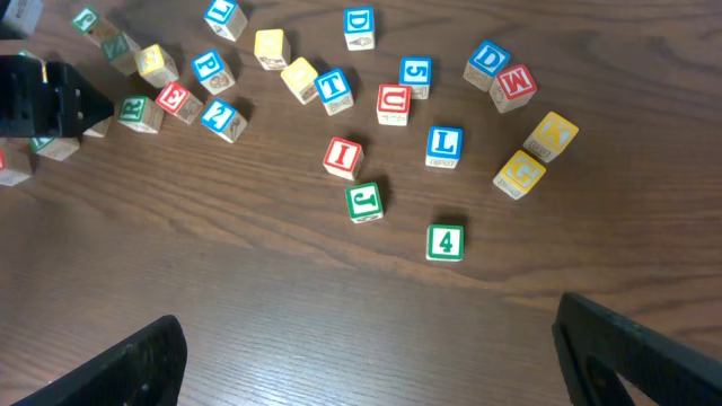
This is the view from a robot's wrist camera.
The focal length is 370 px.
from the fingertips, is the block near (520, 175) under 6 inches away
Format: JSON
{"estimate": false}

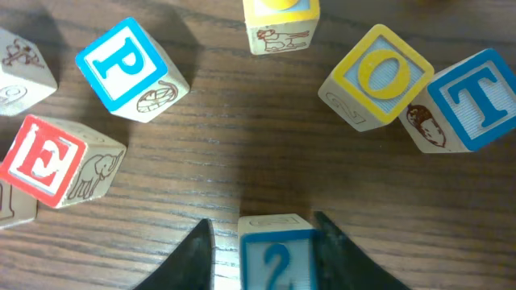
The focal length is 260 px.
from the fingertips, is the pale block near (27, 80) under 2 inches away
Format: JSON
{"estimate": false}

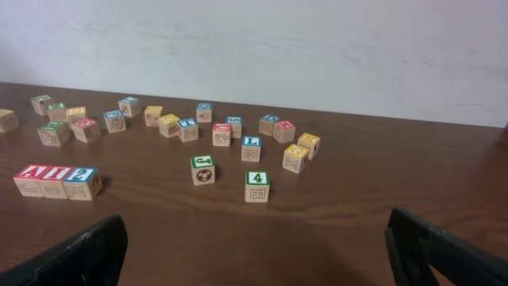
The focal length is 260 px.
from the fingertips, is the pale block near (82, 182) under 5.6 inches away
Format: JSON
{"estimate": false}

